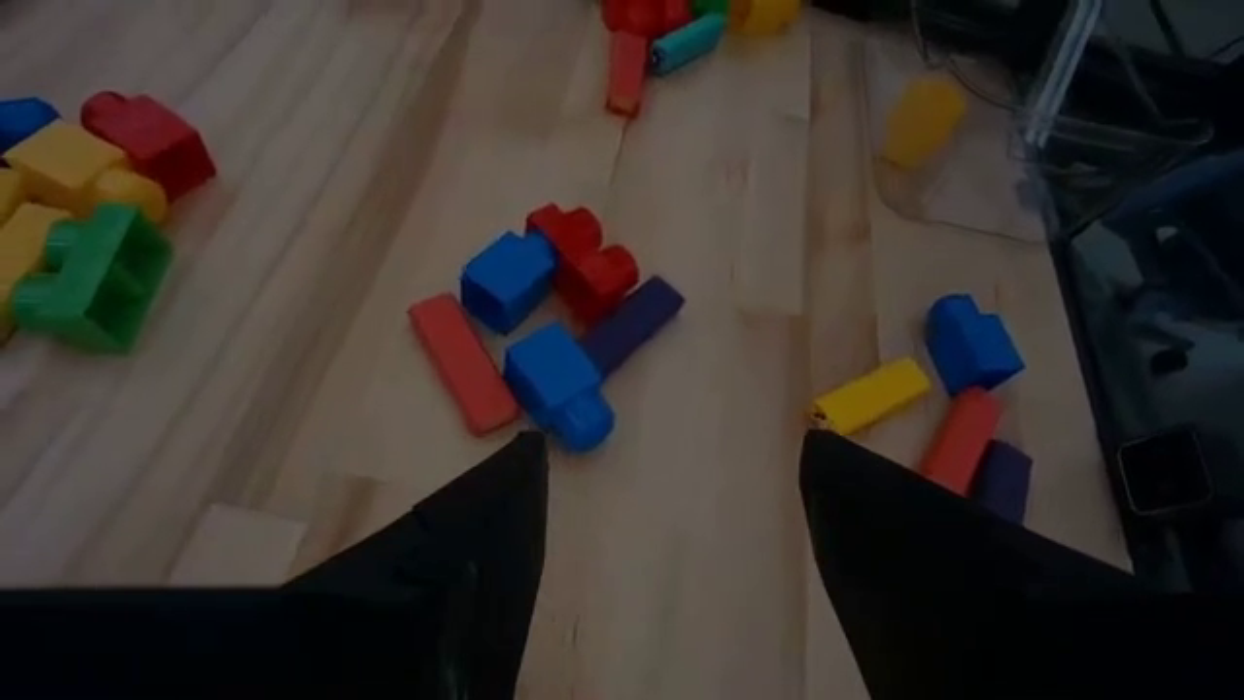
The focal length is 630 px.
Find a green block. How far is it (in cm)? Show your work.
Location: (80, 302)
Endpoints: (64, 340), (124, 205)
Size in the image = sqrt((124 - 64)**2 + (340 - 205)**2) = 148 px
Physical size ~ 6.7 cm
Depth = focal length * physical size / size in the image = 630 * 6.7 / 148 = 28.5 cm
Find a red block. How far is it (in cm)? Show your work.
Location: (469, 372)
Endpoints: (440, 375), (484, 350)
Size in the image = sqrt((484 - 440)**2 + (375 - 350)**2) = 51 px
Physical size ~ 2.4 cm
Depth = focal length * physical size / size in the image = 630 * 2.4 / 51 = 29.6 cm
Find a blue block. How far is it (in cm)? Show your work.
Location: (551, 370)
Endpoints: (526, 338), (596, 443)
Size in the image = sqrt((596 - 526)**2 + (443 - 338)**2) = 126 px
Physical size ~ 6.1 cm
Depth = focal length * physical size / size in the image = 630 * 6.1 / 126 = 30.5 cm
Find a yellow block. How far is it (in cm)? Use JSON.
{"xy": [865, 399], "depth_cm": 35.3}
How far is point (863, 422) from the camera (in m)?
0.35
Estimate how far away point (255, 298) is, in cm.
32.0
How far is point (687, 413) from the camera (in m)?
0.34
